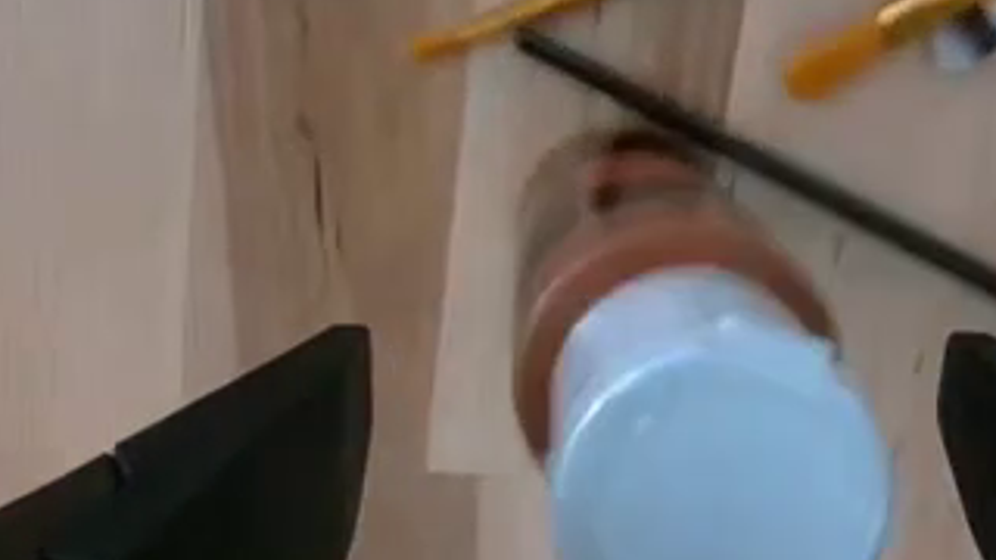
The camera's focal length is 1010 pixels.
Which side of the image should the brown bottle seen at [686, 399] move toward to become horizontally centred?
left
Horizontal direction for moving the brown bottle seen at [686, 399] to the thin brush seen at [882, 225]? (left/right)
right
What is the depth of the brown bottle seen at [686, 399] relative to the thin brush seen at [882, 225], as seen from the camera: farther or closer?
closer
Down or up in the picture: which way must the thin brush seen at [882, 225] go to end up at the brown bottle seen at [686, 399]?
down
